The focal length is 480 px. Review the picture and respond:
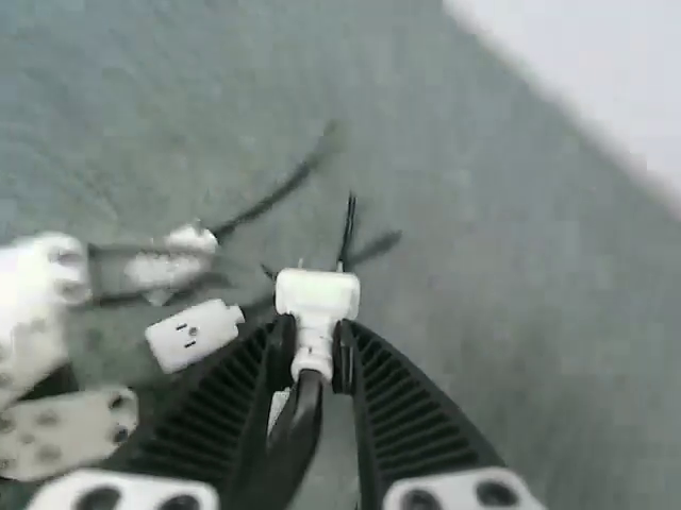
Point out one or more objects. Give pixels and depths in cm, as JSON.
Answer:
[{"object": "plug", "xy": [317, 292], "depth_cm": 14.7}]

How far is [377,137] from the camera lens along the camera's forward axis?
0.406 meters

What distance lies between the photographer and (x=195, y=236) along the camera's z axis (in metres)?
0.327

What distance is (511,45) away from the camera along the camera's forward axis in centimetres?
45.2

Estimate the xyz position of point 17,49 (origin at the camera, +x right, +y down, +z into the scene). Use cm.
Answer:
(-26.0, -16.2, 37.3)

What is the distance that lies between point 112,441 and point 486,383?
0.257 m

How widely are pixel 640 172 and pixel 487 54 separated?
0.594 feet

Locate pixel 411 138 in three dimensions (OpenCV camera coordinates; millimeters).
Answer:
(52, -101, 413)

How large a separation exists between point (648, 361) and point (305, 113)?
335mm

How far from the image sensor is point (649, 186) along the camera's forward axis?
0.444 meters

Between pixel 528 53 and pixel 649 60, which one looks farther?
pixel 528 53

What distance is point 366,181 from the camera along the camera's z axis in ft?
1.267

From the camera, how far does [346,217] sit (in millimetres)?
369

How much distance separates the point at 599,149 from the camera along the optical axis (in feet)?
1.481

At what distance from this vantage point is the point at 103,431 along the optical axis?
5.79 inches

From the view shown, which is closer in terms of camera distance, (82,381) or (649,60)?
(82,381)

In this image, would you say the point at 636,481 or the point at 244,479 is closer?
the point at 244,479

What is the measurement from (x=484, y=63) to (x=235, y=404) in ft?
1.502
